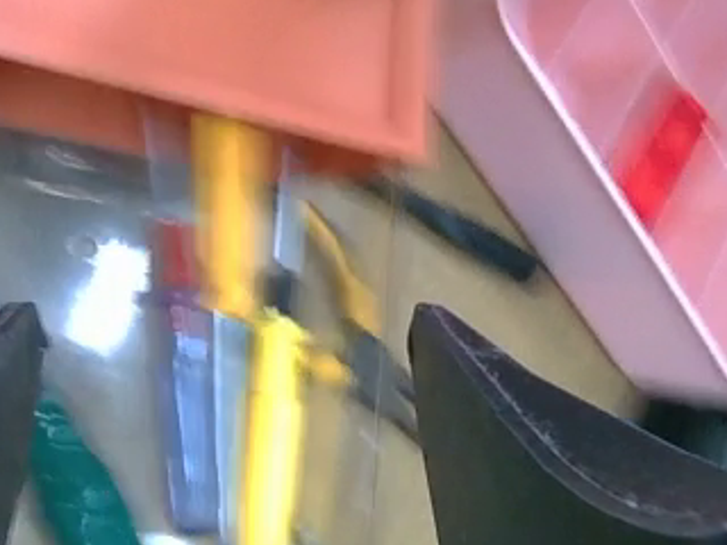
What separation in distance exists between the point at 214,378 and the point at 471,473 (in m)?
0.205

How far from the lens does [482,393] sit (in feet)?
0.343

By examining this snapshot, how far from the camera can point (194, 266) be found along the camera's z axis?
0.300 m

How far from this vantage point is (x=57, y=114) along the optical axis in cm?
26.9

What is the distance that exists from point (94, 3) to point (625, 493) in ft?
0.591

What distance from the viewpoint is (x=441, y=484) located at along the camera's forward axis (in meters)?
0.128

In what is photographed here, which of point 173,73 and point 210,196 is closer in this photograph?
point 173,73

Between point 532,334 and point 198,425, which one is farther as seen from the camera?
point 532,334

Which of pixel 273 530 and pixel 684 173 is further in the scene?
pixel 684 173

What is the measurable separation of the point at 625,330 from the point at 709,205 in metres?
0.094

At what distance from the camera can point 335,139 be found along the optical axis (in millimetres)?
261

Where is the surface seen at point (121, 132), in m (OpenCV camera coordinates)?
(-0.080, -0.046, 0.285)

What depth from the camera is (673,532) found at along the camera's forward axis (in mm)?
59

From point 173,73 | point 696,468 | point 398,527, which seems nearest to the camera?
point 696,468

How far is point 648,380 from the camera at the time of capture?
574mm

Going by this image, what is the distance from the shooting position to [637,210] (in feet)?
1.618

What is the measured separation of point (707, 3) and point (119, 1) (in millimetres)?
474

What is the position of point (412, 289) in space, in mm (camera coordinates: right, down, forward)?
(24, 8, 475)

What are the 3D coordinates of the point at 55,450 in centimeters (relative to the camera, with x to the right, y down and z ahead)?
(-8.9, 5.2, 25.4)

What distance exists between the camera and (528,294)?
0.534 meters

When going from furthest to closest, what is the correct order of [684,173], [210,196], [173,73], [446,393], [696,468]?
[684,173] → [210,196] → [173,73] → [446,393] → [696,468]

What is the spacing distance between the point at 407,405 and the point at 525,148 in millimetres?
146

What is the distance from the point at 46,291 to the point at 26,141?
61mm
